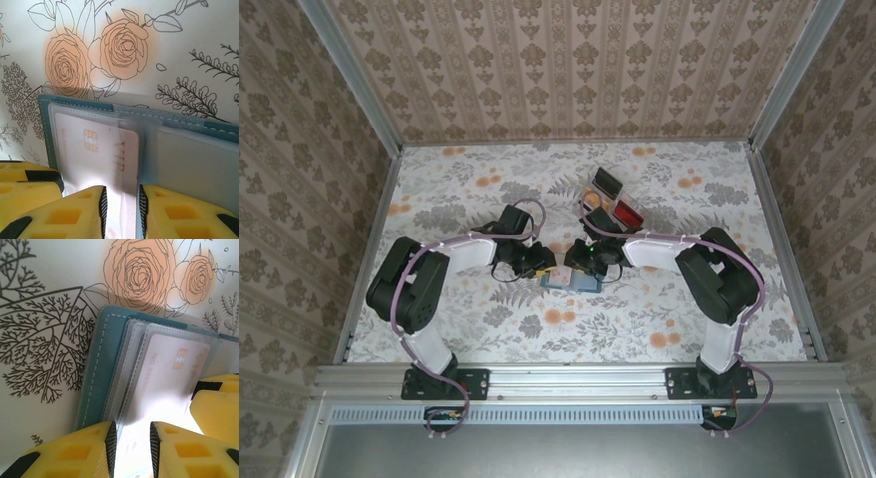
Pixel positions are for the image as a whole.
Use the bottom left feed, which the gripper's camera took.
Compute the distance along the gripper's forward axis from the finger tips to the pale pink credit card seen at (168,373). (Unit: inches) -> 0.8in
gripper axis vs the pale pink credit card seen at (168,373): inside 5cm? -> Yes
